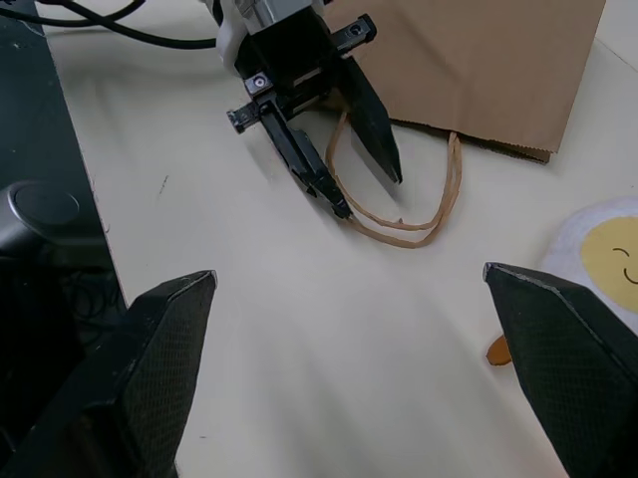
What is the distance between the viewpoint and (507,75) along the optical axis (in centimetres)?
25.4

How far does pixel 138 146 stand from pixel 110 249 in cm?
7.3

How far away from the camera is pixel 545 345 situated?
76 mm

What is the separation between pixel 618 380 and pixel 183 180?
243 mm

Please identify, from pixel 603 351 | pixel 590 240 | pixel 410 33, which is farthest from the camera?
pixel 410 33

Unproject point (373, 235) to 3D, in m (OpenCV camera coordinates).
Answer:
(0.034, -0.002, 0.231)

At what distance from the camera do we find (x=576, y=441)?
0.067 meters

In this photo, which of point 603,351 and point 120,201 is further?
point 120,201

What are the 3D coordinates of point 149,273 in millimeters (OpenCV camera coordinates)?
(-98, 20, 232)

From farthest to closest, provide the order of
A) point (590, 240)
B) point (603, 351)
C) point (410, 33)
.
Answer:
point (410, 33)
point (590, 240)
point (603, 351)

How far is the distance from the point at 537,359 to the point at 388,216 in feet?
0.540

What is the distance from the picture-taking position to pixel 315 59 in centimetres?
20.8

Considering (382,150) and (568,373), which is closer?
(568,373)

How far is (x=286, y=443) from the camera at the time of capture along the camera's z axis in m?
0.184

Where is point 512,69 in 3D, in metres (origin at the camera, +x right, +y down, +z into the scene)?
(0.129, -0.111, 0.253)

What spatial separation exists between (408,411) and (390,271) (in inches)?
2.90

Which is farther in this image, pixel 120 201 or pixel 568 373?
pixel 120 201

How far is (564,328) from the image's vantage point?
0.070 meters

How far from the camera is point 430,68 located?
0.873ft

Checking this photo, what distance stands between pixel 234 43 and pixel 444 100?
0.461 feet

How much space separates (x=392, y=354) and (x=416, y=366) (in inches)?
0.52

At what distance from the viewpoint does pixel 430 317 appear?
0.691 ft

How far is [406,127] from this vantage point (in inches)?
10.67
